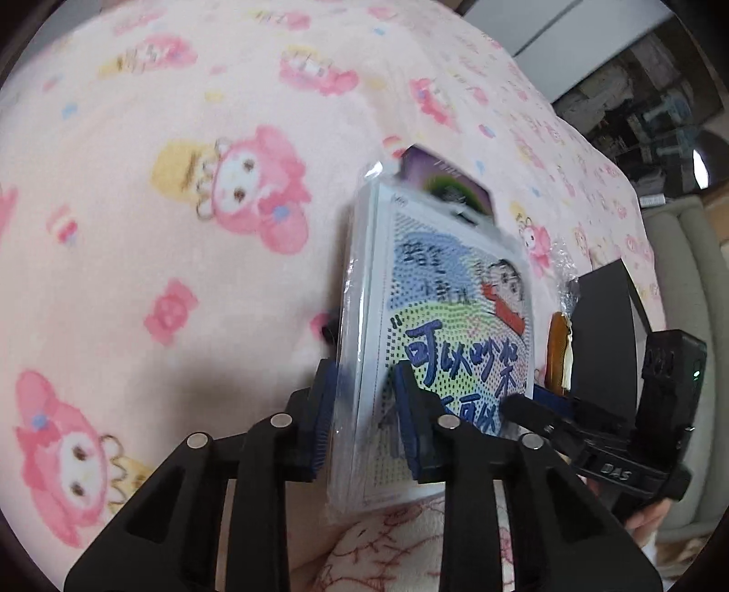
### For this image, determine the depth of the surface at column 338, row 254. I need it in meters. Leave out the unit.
0.165

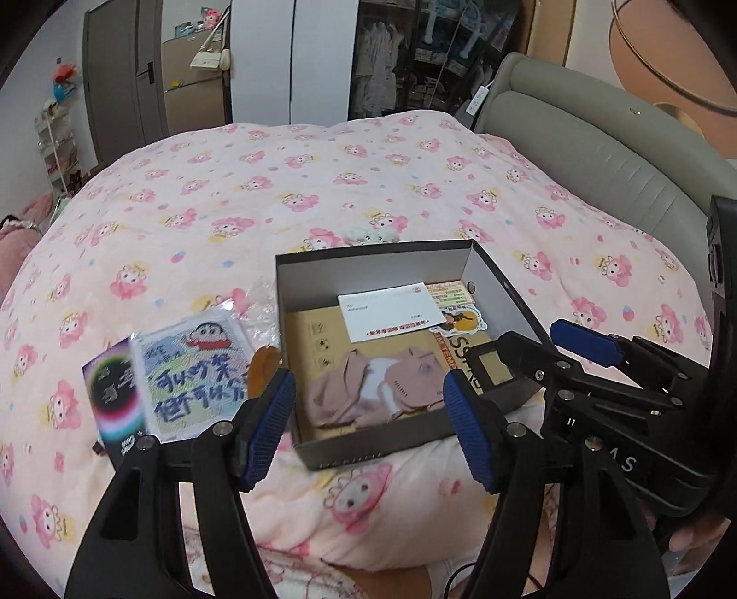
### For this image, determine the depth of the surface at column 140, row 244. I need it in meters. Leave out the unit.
0.438

